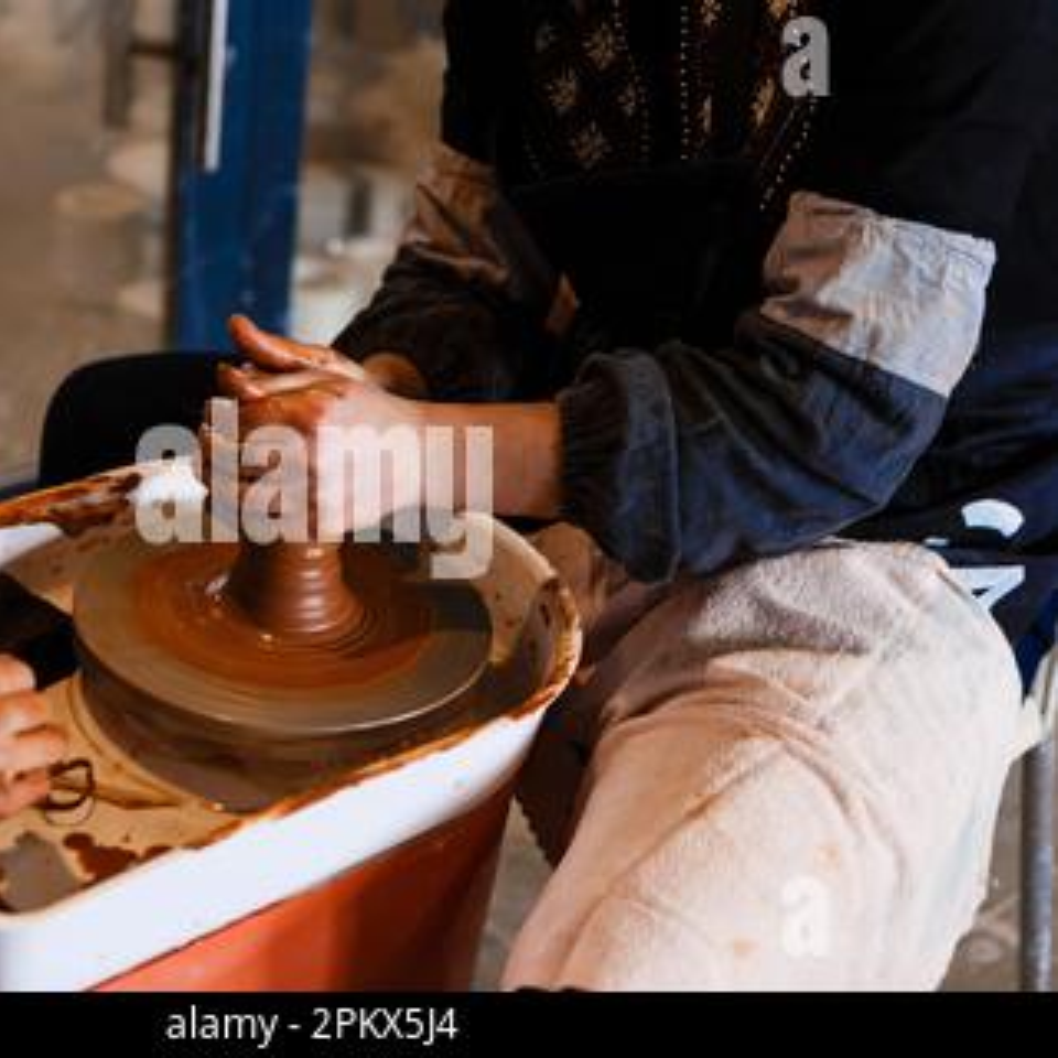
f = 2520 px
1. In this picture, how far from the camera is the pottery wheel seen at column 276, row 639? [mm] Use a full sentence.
The pottery wheel seen at column 276, row 639 lies at roughly 1783 mm from the camera.
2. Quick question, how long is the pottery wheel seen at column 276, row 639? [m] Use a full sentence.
Physically, the pottery wheel seen at column 276, row 639 is about 0.290 m in length.
